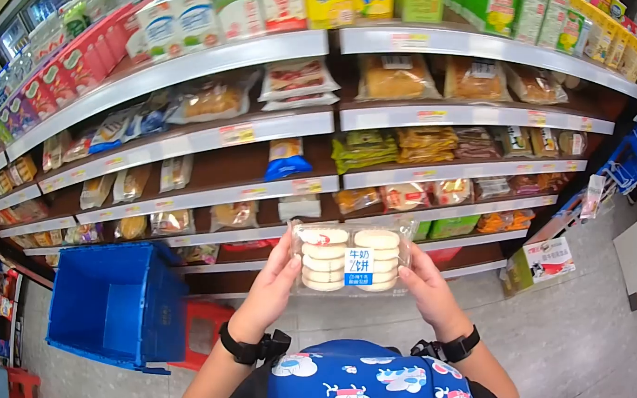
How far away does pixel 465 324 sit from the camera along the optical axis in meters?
0.359

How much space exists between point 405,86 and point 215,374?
1.949 ft

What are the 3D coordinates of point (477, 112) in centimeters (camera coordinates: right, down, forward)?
(33.7, -19.3, 52.5)

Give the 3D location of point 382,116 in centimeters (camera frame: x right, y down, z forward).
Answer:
(12.3, -16.3, 53.4)

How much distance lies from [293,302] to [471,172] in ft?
3.648

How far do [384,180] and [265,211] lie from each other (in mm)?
371

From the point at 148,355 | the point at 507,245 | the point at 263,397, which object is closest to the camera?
the point at 263,397

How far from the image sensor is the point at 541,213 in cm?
98.4

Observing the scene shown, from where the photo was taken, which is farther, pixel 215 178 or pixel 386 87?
pixel 215 178

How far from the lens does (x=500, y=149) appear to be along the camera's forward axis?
0.672 metres

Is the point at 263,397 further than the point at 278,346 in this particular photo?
No

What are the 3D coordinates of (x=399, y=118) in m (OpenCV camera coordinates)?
(0.159, -0.161, 0.536)

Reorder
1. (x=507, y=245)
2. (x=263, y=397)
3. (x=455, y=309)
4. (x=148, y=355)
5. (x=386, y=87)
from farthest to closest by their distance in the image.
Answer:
(x=507, y=245) → (x=148, y=355) → (x=386, y=87) → (x=455, y=309) → (x=263, y=397)

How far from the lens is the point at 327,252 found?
388 mm

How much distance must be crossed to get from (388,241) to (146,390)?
1.771m

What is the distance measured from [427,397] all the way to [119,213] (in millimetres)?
863

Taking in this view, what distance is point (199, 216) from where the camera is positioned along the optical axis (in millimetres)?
917

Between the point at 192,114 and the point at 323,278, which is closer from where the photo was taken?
the point at 323,278

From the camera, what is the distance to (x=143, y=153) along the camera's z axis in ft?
1.804

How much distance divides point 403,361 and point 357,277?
0.440 feet

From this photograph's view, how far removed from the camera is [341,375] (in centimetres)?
28.8

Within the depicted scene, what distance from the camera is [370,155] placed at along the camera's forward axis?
673 mm

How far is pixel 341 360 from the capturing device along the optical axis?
12.51 inches
